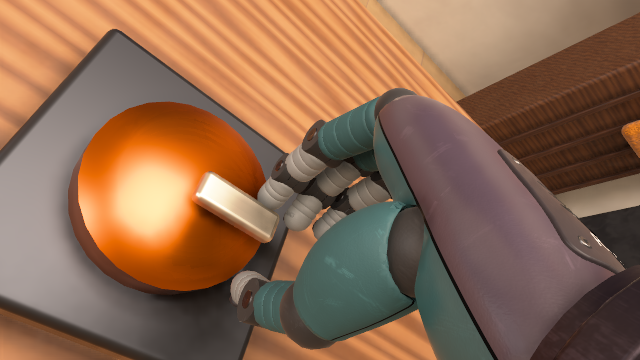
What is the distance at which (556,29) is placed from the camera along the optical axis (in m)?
1.86

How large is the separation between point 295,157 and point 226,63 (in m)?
0.14

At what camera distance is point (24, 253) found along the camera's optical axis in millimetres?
165

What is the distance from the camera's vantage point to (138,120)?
0.604 feet

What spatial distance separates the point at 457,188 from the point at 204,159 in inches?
5.22

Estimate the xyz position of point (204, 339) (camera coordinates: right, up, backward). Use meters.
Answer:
(-0.055, -0.076, -0.199)

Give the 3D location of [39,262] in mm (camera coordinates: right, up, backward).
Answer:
(-111, -33, -167)

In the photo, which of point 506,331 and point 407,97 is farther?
point 407,97

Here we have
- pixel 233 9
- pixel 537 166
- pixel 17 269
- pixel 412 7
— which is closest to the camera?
pixel 17 269

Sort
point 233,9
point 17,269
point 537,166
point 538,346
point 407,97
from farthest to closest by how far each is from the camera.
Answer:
point 537,166
point 233,9
point 17,269
point 407,97
point 538,346

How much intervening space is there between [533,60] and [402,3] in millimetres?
687

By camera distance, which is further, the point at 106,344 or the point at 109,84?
the point at 109,84

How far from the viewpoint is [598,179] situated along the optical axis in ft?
5.25

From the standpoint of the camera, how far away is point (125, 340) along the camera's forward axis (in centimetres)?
17.8

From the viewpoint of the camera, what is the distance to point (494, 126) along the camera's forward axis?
1548 mm

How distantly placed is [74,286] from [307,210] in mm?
104

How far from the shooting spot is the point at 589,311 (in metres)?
0.07

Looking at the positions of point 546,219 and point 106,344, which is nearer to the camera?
point 546,219

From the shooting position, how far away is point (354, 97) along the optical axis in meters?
0.38

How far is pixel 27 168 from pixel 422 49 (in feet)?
7.07

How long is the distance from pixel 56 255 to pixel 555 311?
0.585ft

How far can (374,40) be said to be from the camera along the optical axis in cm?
42.5

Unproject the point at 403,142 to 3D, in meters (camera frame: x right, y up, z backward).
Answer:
(0.023, 0.010, -0.115)
